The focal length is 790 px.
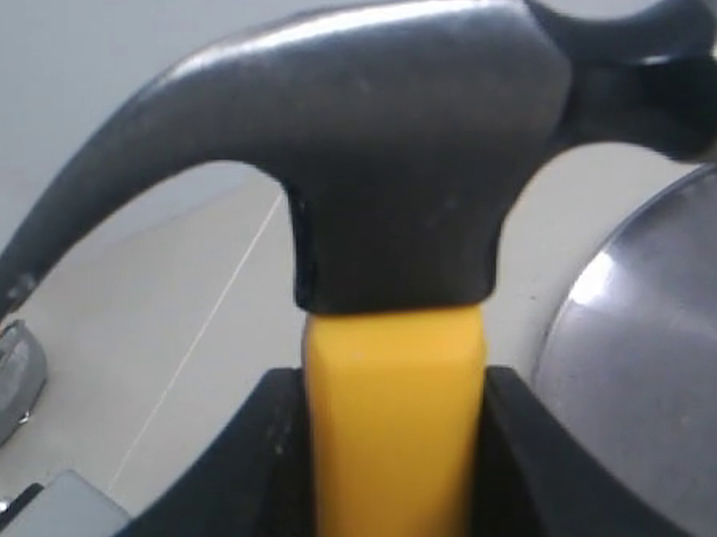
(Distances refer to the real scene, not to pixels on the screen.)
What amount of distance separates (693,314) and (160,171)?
291mm

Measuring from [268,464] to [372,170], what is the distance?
0.114 feet

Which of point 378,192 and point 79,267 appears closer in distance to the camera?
point 378,192

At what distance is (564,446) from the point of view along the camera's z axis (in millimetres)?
93

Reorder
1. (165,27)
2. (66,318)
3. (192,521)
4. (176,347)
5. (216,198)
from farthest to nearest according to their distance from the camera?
1. (66,318)
2. (216,198)
3. (176,347)
4. (165,27)
5. (192,521)

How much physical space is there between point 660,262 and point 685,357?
51mm

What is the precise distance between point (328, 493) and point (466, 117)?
5.3 centimetres

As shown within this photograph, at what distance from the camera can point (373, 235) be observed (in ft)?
0.306

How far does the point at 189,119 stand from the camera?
86 millimetres

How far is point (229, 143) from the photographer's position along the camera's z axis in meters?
0.087

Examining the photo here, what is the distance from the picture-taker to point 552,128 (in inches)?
3.53

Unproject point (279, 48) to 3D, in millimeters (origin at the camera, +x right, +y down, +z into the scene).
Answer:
(-9, -24, 84)

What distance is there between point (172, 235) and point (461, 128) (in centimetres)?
98.0

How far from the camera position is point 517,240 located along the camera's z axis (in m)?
0.456

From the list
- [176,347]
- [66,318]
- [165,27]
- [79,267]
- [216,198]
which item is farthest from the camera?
[79,267]

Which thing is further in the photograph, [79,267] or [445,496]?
[79,267]

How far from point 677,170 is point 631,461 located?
153 millimetres

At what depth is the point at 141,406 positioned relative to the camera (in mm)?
755

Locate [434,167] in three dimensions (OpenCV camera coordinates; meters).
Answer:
(0.009, -0.012, 0.090)

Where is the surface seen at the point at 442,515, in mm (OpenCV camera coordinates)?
(11, 33, 109)

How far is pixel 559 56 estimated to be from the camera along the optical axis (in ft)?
0.286

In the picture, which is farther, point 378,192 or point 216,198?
point 216,198

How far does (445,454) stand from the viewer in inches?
4.16
